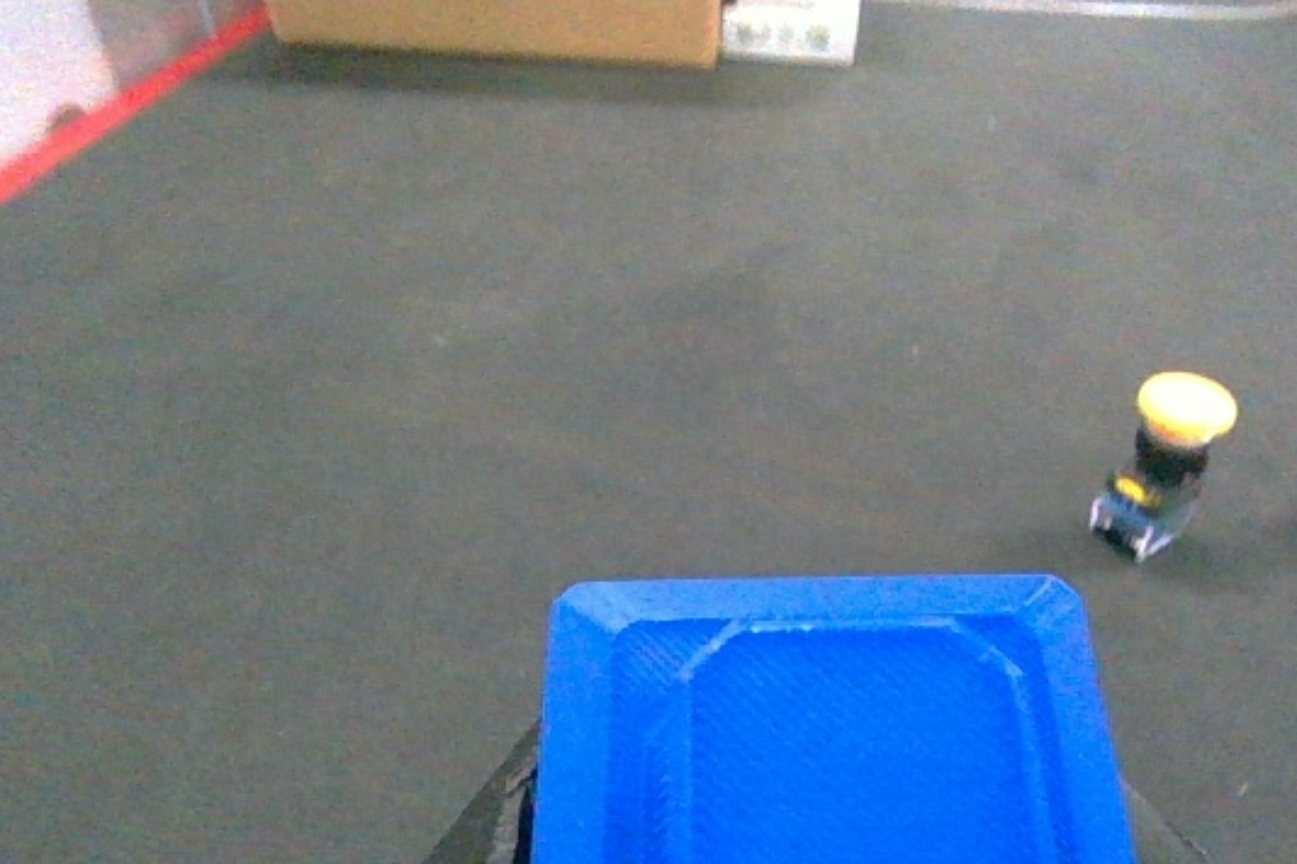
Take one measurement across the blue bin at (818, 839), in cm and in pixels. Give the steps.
Real size ≈ 4.3 cm
Opposite edges: (534, 839), (1130, 839)
Apparent size = 1130 − 534 = 596 px
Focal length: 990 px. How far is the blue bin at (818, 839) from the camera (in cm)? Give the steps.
Distance = focal length × real size ÷ apparent size = 990 × 4.3 ÷ 596 = 7.1 cm
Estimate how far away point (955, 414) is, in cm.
54.8
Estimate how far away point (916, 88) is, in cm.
98.9
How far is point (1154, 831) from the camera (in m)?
0.076
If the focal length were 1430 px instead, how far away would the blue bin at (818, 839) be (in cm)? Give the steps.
Distance = focal length × real size ÷ apparent size = 1430 × 4.3 ÷ 596 = 10.3 cm
